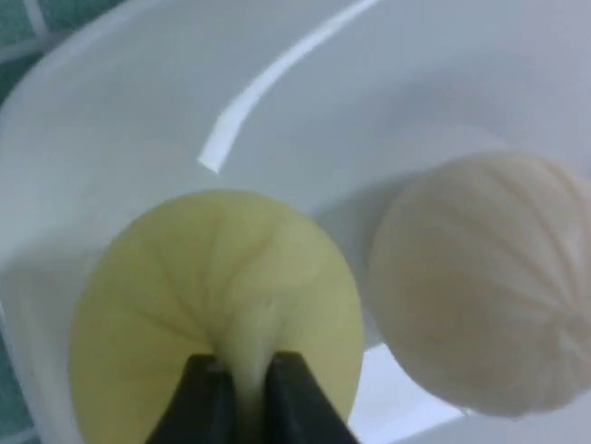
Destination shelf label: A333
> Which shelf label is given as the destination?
A333
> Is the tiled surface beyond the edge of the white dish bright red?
No, it's green.
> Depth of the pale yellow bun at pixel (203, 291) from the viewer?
0.130 meters
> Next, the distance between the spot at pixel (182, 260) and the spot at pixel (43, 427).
0.066 meters
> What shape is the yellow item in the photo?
It is round, with folds gathered toward its middle.
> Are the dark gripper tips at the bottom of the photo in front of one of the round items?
Yes, they overlap the lower part of one of the round items.
